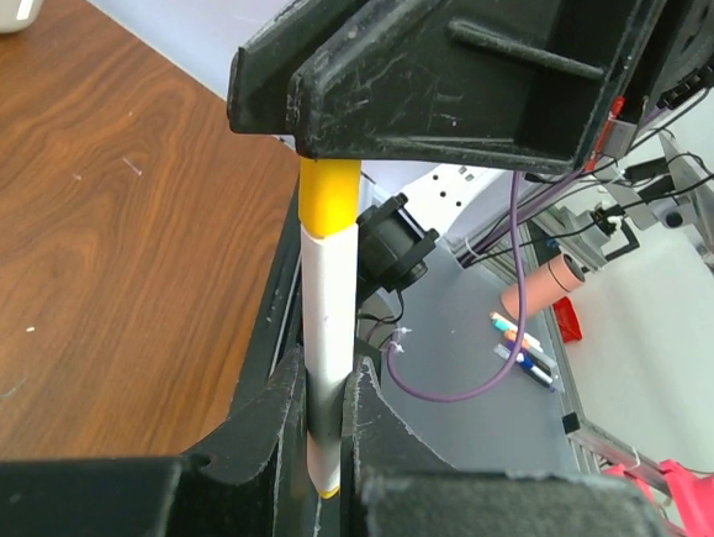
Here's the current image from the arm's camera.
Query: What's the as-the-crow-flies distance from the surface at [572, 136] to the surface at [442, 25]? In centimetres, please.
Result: 4.9 centimetres.
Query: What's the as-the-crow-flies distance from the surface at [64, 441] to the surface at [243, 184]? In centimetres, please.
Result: 36.3 centimetres.
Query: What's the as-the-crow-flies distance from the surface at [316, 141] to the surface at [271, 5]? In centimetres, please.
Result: 67.1 centimetres.
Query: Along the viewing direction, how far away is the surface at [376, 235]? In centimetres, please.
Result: 47.7 centimetres.
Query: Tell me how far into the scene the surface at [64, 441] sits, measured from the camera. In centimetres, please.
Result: 31.4 centimetres.
